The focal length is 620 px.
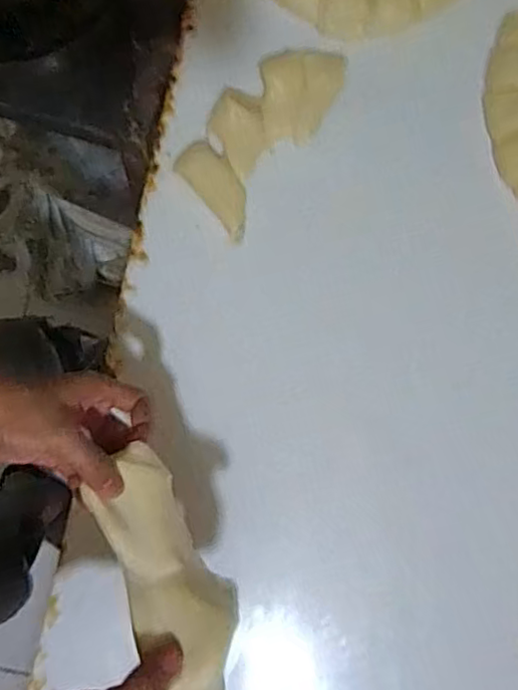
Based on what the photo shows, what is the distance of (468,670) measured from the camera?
626 mm

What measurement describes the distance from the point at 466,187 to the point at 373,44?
18.2cm

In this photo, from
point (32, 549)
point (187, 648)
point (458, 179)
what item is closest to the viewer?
point (187, 648)

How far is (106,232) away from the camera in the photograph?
1384 mm

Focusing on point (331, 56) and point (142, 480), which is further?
point (331, 56)

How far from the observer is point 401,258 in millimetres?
621

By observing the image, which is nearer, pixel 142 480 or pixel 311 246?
pixel 142 480

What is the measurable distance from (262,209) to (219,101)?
0.413 feet

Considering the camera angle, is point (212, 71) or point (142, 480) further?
point (212, 71)

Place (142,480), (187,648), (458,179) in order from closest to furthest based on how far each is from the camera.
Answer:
(187,648) → (142,480) → (458,179)

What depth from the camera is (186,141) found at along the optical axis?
2.076 feet

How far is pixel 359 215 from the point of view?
24.17 inches

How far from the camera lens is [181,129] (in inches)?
24.90

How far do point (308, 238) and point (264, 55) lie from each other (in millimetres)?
205

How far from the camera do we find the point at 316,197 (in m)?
0.62

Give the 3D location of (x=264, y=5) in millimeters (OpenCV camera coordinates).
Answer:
(6, -370, 635)

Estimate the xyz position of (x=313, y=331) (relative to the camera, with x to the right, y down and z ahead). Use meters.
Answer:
(0.056, -0.019, 0.644)

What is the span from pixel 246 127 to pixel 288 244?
0.13 metres

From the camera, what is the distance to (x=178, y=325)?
63.0 cm

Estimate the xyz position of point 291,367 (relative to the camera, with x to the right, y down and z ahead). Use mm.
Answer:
(33, 17, 651)

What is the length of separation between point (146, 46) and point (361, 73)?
0.923 feet

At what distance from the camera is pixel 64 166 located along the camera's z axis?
1095mm

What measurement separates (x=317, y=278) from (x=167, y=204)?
6.80 inches
